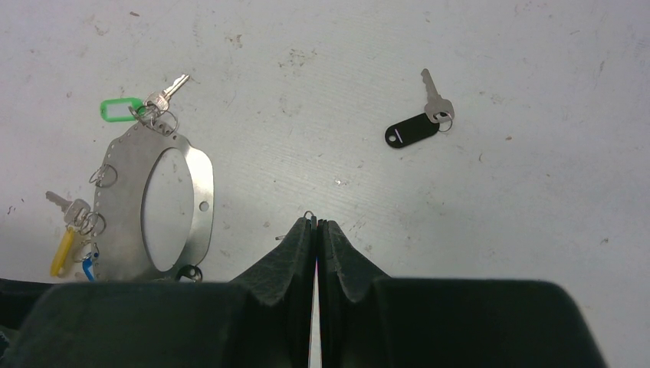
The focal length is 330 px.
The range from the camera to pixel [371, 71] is 31 cm.
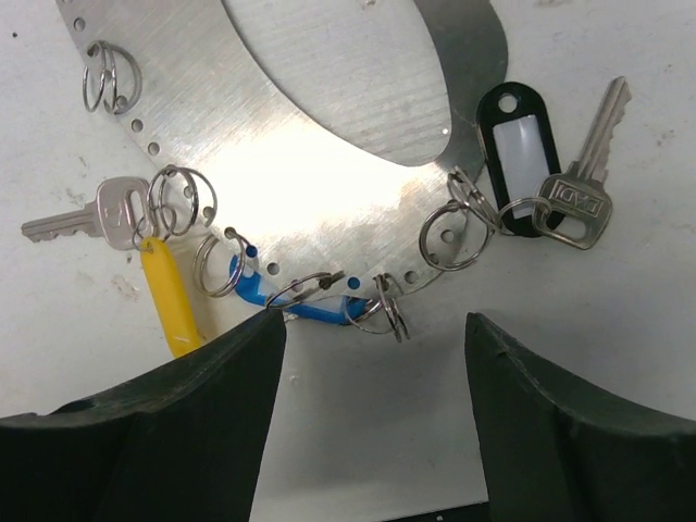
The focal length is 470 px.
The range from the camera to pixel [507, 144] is 14 cm.
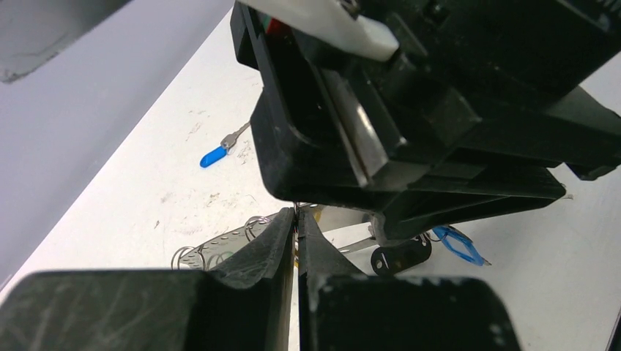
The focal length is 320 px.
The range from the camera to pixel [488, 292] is 3 cm.
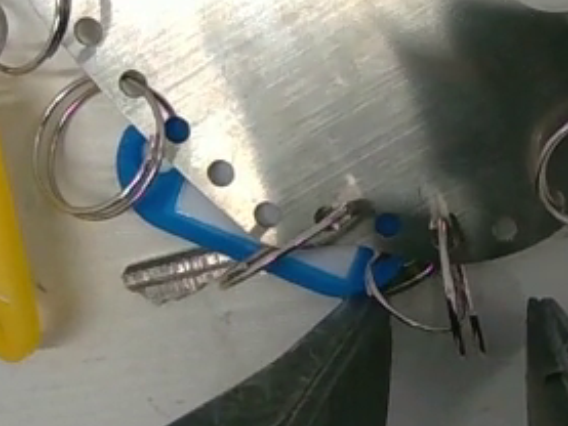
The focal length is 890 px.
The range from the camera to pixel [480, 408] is 15 cm.
